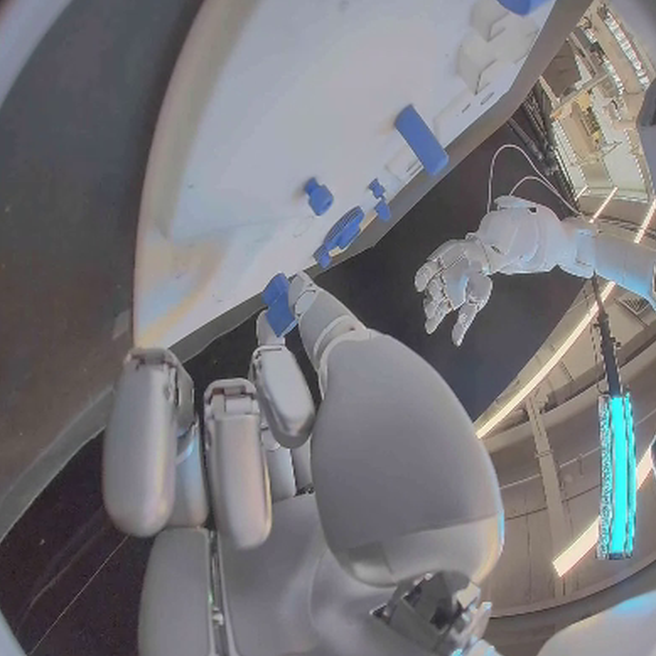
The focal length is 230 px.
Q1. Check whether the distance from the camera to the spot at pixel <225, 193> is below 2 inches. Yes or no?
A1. No

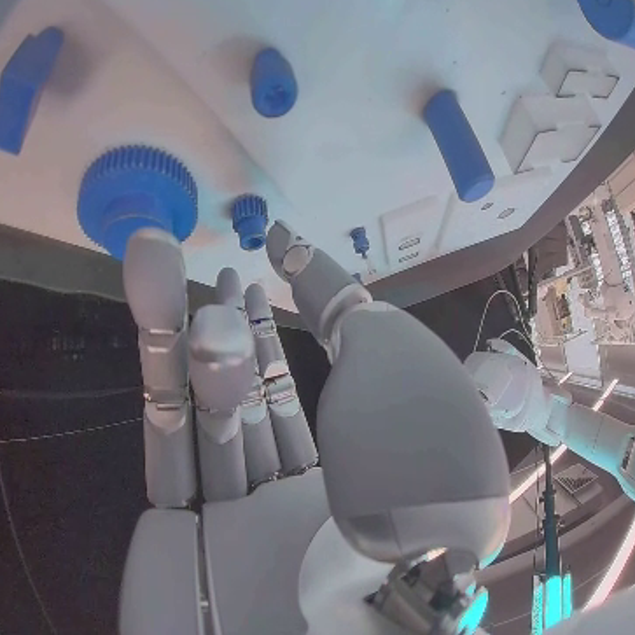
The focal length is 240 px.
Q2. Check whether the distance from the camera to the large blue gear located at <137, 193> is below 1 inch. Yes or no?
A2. No

